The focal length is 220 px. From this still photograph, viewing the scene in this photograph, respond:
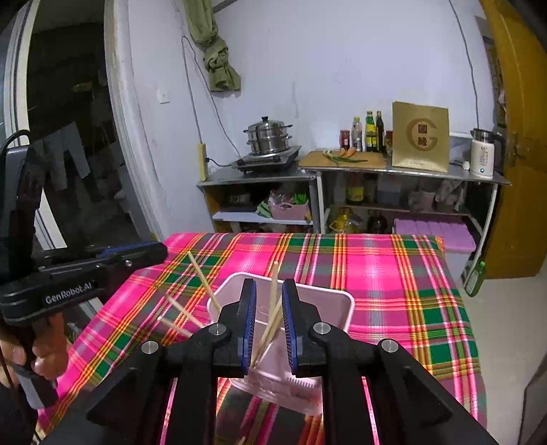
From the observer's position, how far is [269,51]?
47.22 inches

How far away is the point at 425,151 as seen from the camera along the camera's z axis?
0.809m

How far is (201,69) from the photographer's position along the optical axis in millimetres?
1215

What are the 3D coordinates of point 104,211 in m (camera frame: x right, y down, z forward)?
(-2.384, -0.185, 2.462)

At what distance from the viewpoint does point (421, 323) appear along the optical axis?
27.4 cm

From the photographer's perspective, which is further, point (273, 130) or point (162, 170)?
point (273, 130)

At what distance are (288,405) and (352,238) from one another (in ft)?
1.354

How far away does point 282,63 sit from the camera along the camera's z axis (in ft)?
4.009

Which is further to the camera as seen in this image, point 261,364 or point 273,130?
point 273,130

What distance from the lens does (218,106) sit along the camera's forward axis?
1.432 m

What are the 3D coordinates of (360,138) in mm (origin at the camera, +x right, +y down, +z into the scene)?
(554, -539, 1269)

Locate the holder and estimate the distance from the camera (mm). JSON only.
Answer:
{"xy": [326, 302], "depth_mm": 220}

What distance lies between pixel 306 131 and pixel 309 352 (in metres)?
1.519

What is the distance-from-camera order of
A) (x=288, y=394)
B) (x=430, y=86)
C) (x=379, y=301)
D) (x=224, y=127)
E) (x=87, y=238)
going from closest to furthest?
(x=288, y=394)
(x=379, y=301)
(x=430, y=86)
(x=224, y=127)
(x=87, y=238)

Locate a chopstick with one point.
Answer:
(273, 306)

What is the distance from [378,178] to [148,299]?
1.333 m

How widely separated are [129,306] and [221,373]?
0.497m

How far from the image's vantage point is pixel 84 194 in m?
2.144

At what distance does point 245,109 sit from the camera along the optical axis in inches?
58.36
